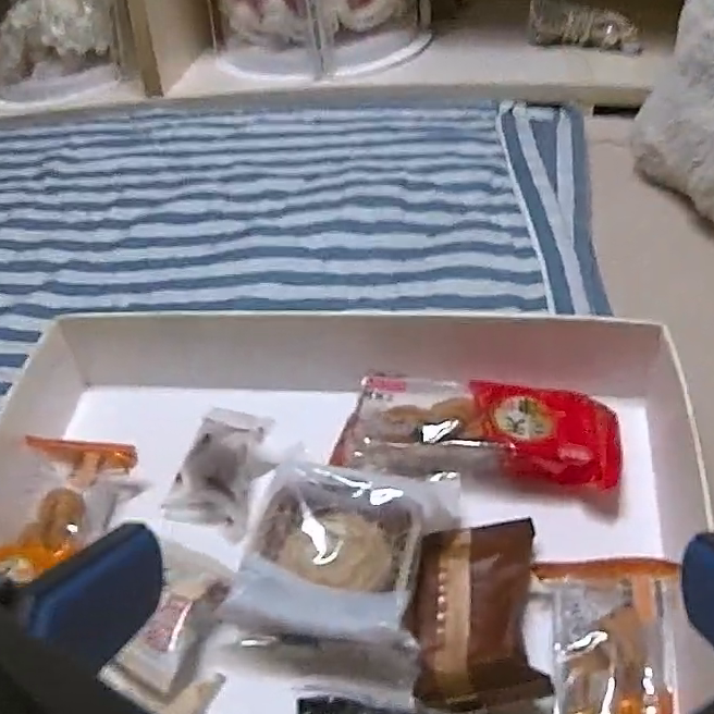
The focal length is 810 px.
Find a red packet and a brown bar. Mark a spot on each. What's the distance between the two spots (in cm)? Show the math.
Red packet: pixel (503, 431), depth: about 36.1 cm
Brown bar: pixel (476, 619), depth: about 30.6 cm
Difference in the image plane: about 7.1 cm
Depth difference = 36.1 - 30.6 = 5.5 cm
Distance = sqrt(difference in the image plane^2 + depth difference^2) = sqrt(7.1^2 + 5.5^2) = 9.0 cm
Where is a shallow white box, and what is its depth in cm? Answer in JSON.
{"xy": [358, 329], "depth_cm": 40.0}
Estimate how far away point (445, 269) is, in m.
0.477
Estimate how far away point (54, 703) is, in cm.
6.3
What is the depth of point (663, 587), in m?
0.305
